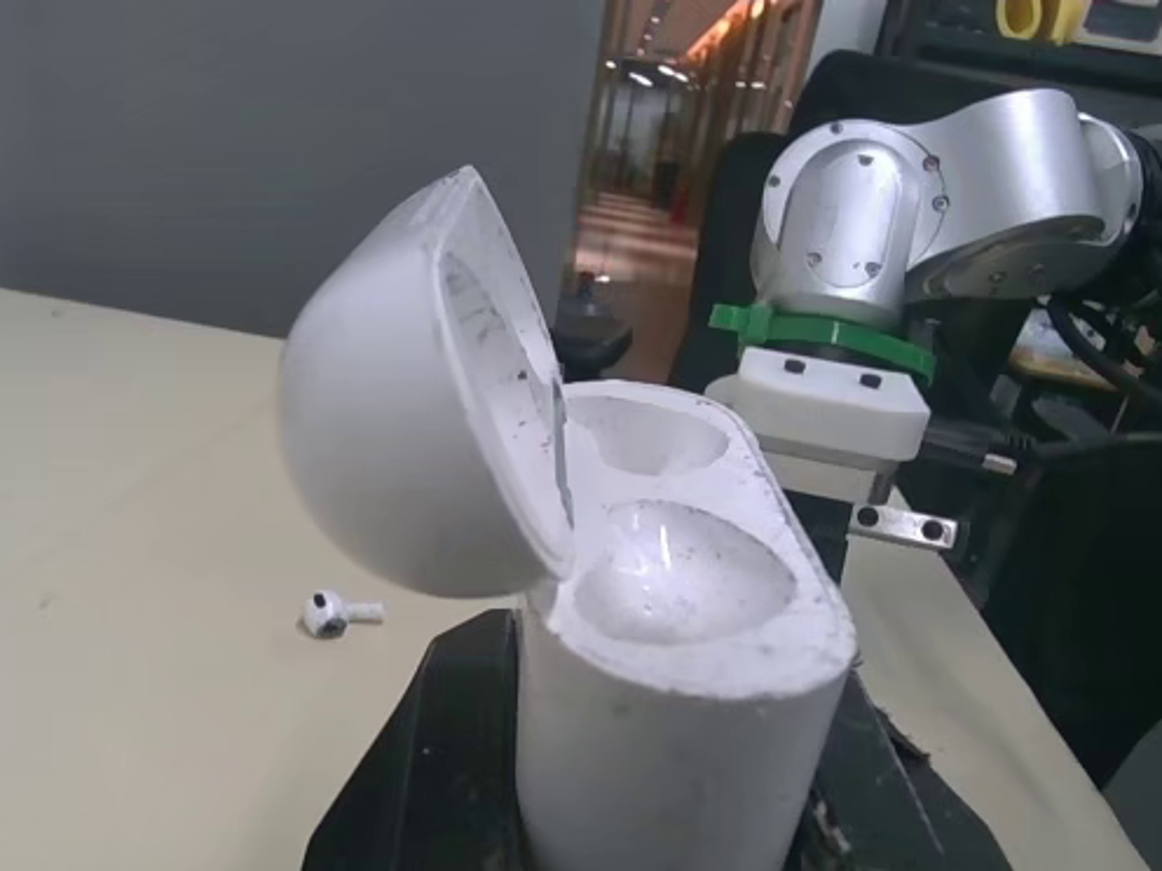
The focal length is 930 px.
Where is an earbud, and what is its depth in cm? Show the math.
Location: (329, 614)
Endpoints: (303, 614), (383, 614)
Size in the image = 383 - 303 = 80 px
Physical size: about 2.8 cm
Distance from the camera = focal length * physical size / size in the image = 930 * 2.8 / 80 = 32.5 cm
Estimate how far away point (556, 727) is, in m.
0.060
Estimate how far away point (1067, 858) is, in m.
0.294
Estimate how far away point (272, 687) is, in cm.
29.2
